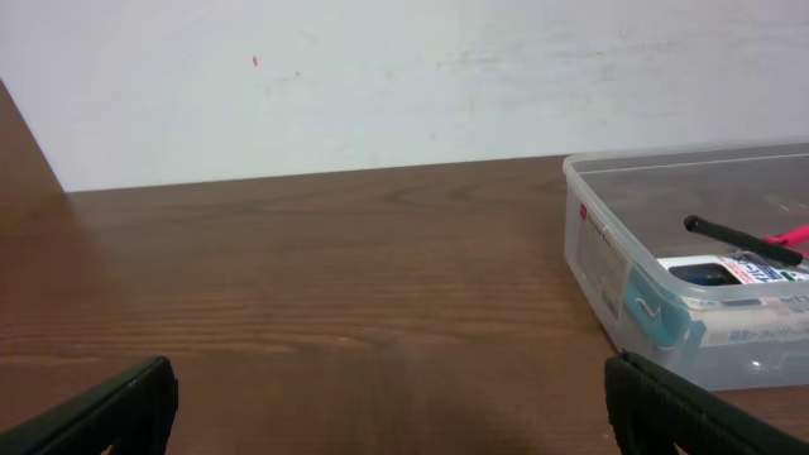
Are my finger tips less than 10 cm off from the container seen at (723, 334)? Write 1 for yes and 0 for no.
0
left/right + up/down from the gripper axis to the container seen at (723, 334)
right 17.9 cm and down 8.2 cm
